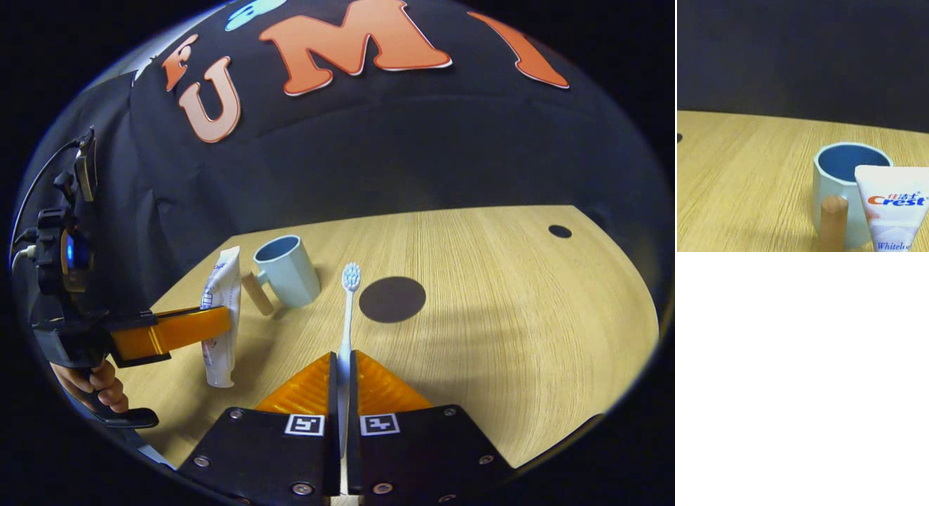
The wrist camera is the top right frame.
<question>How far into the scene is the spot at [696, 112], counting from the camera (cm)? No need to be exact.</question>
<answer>64 cm</answer>
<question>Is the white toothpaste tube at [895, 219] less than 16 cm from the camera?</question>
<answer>yes</answer>
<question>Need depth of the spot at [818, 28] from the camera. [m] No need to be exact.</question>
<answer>0.47 m</answer>
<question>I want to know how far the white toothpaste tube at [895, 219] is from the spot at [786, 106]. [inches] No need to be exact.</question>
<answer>19 in</answer>
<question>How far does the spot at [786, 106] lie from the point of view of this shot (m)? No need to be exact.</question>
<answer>0.58 m</answer>
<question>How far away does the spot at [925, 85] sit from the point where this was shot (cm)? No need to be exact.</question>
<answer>48 cm</answer>
